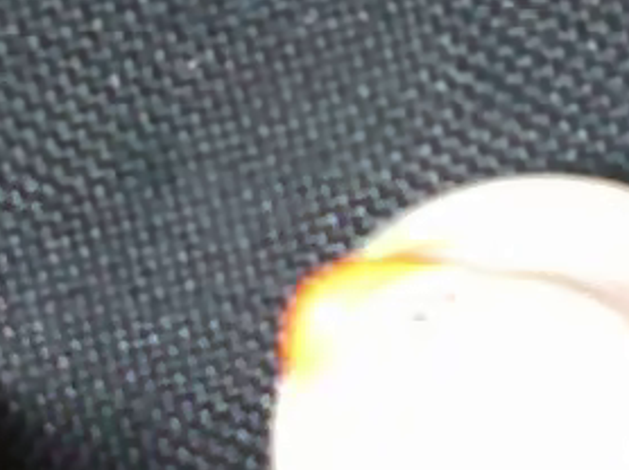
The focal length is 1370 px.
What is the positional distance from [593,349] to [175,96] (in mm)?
42

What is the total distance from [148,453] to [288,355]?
0.01m

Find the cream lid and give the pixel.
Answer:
(582, 446)

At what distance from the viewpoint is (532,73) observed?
11.6 centimetres

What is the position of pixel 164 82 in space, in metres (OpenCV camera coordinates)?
(-0.013, -0.013, 0.118)

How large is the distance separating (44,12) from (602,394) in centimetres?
5.6

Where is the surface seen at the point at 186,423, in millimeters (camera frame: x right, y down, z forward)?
(-11, 16, 122)

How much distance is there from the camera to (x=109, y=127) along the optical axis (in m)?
0.12

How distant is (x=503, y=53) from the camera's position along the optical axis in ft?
0.38

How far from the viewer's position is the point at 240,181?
118mm

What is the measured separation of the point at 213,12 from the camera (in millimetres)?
116

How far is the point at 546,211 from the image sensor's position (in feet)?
0.36

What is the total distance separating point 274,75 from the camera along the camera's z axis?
0.384 feet

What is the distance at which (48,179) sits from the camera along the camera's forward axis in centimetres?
11.9
